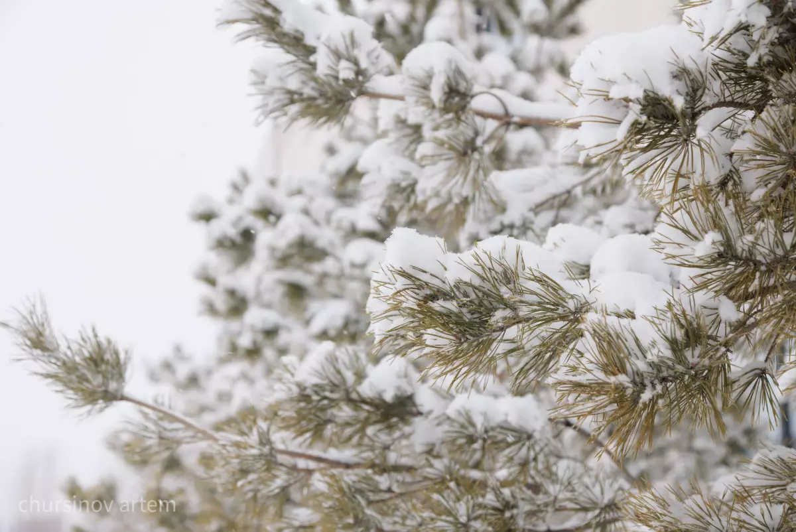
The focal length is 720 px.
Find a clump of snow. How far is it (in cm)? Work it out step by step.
Position in the image: (499, 411)
Endpoints: (448, 406), (546, 416)
Apparent size = √((546 − 448)² + (416 − 406)²) = 99 px
Physical size ≈ 7.8 cm
Distance = focal length × physical size ÷ apparent size = 720 × 7.8 ÷ 99 = 56.7 cm
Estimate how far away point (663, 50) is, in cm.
34.6
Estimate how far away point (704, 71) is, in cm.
35.0
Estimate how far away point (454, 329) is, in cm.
35.7
